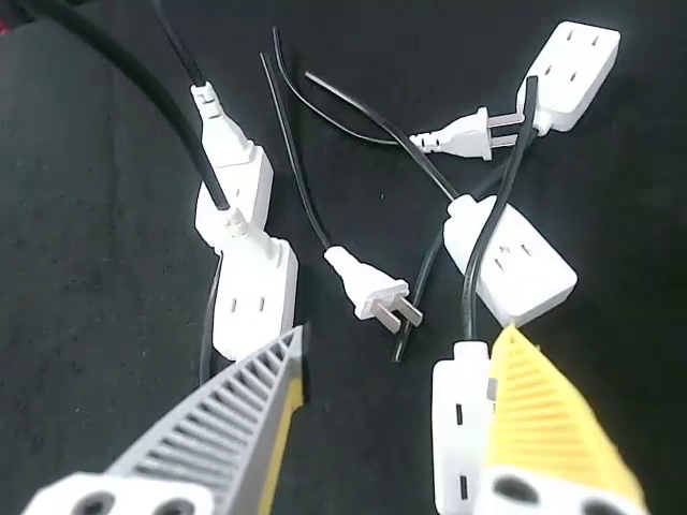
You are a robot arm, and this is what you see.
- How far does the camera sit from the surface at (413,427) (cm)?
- From the look of it, the surface at (413,427) is 18.1 cm from the camera.
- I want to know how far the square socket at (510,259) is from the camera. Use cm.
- The square socket at (510,259) sits 18.8 cm from the camera.
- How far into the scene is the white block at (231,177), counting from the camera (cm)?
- From the look of it, the white block at (231,177) is 22.9 cm from the camera.
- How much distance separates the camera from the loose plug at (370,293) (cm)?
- The loose plug at (370,293) is at a depth of 19.0 cm.
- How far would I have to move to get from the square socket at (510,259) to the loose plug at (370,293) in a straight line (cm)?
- The distance of the square socket at (510,259) from the loose plug at (370,293) is about 5.5 cm.
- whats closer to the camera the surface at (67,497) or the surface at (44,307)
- Between the surface at (44,307) and the surface at (67,497), the nearer to the camera turns out to be the surface at (67,497).
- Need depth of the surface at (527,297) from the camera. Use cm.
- Along the camera's viewing axis, the surface at (527,297) is 18.0 cm out.
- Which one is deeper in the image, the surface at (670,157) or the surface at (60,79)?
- Between the surface at (60,79) and the surface at (670,157), the one lying at greater depth is the surface at (60,79).
